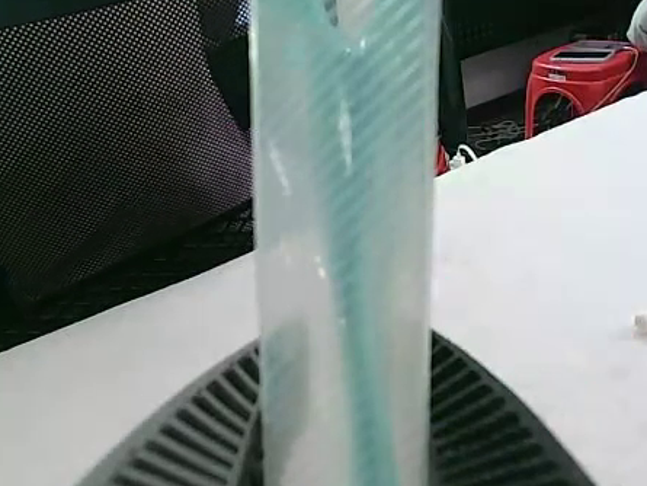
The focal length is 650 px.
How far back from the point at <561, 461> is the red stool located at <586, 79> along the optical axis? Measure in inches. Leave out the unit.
70.3
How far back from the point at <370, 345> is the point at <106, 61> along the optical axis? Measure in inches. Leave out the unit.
20.6
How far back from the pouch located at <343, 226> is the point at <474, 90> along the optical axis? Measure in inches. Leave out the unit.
94.9
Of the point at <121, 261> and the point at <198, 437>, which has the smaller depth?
point at <198, 437>
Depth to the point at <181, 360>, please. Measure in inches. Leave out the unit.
17.1
